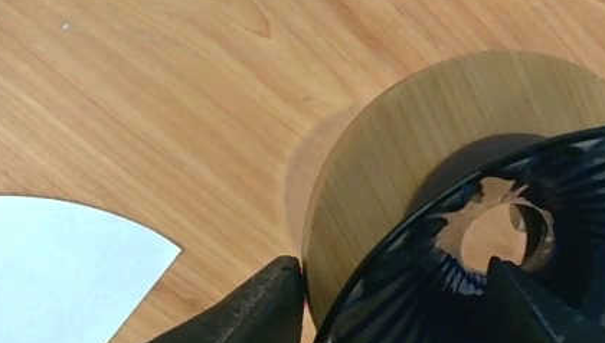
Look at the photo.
(1) Which has more distance from the camera: the point at 450,94 or the point at 236,48?
Solution: the point at 236,48
(2) Depth estimate for the point at 478,335, please.
Solution: 14.6 centimetres
(3) In this photo, does the point at 532,5 lie less than 20 centimetres from the point the shot was taken from? Write 1 for yes and 0 for no.
Solution: 0
(4) Where along the depth axis is the point at 167,203, counting from the camera?
Solution: 27.7 centimetres
(5) Quick one: depth of the point at 166,193?
Solution: 27.6 centimetres
